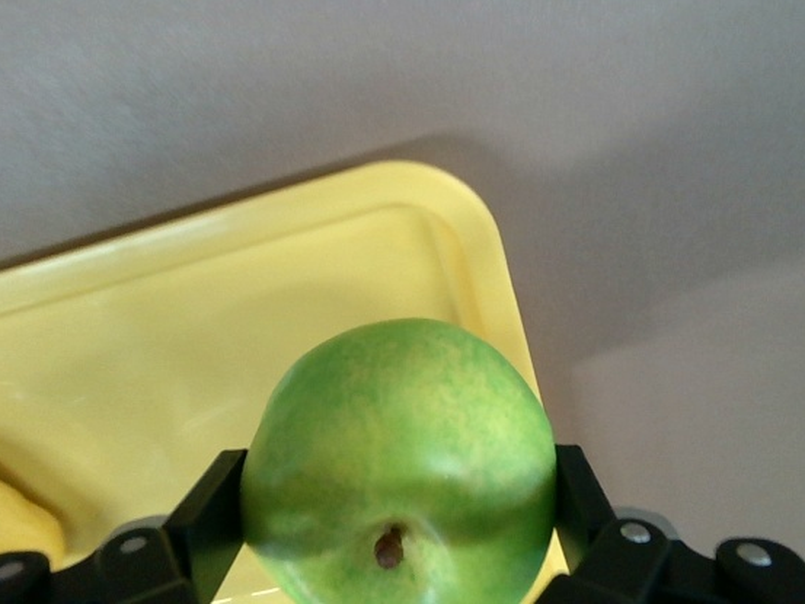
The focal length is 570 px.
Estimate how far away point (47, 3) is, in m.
0.192
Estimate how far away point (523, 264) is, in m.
0.236
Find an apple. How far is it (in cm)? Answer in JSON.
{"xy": [399, 466], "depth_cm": 11.9}
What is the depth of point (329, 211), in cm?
19.6
